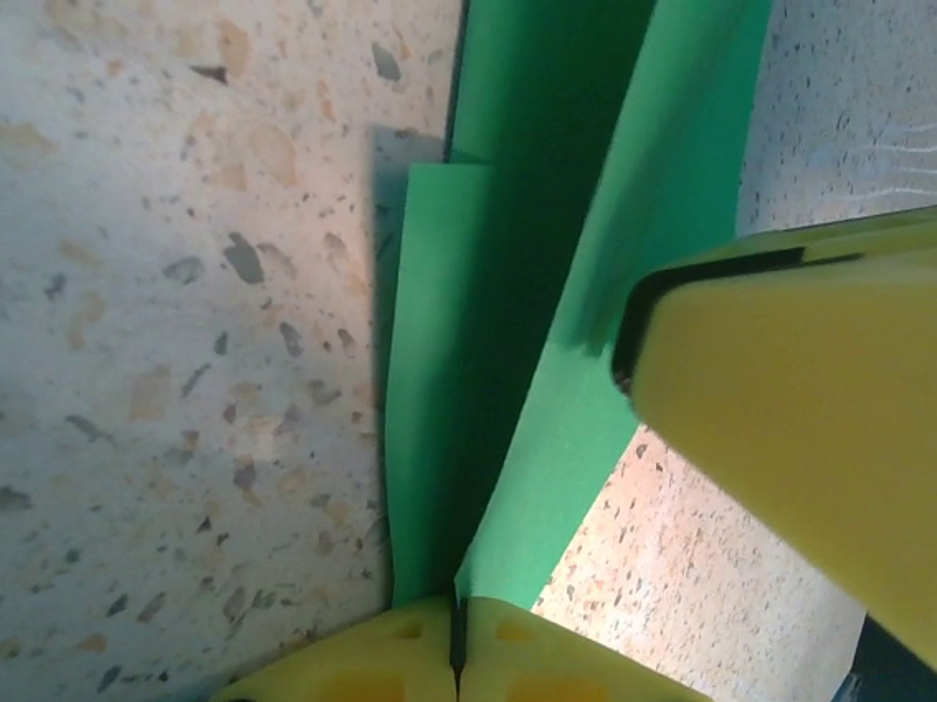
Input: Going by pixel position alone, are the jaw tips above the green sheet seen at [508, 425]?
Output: No.
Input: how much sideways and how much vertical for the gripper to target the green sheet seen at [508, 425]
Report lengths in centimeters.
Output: Just 0.7 cm to the right and 2.7 cm up.
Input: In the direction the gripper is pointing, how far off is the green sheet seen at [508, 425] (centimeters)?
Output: Looks like 1.4 cm.
